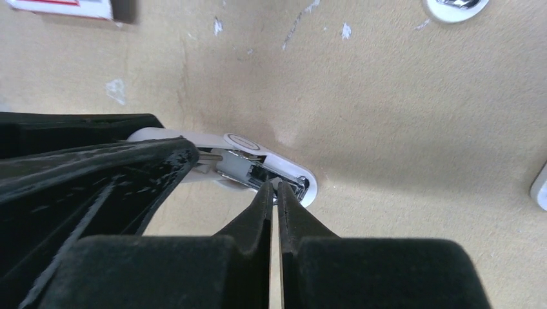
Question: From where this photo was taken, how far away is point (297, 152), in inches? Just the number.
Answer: 6.9

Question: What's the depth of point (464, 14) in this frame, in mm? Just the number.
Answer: 125

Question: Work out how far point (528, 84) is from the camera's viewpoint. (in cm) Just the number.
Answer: 13.7

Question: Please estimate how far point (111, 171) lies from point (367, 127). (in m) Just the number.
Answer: 0.130

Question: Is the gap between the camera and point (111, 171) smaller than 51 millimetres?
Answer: no

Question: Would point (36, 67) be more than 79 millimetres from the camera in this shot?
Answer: yes

